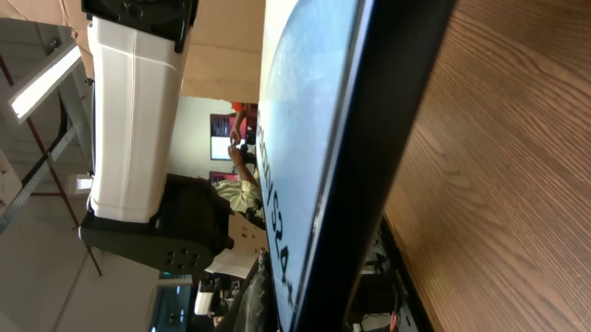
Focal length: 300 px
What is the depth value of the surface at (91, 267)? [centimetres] It's 404.4 centimetres away.
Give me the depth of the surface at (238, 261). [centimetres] It's 34.7 centimetres away.
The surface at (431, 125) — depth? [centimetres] Around 46.6 centimetres.
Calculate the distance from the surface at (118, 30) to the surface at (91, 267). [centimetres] approx 490.5 centimetres
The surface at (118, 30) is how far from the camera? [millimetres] Around 183 millimetres.
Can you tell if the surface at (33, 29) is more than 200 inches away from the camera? No
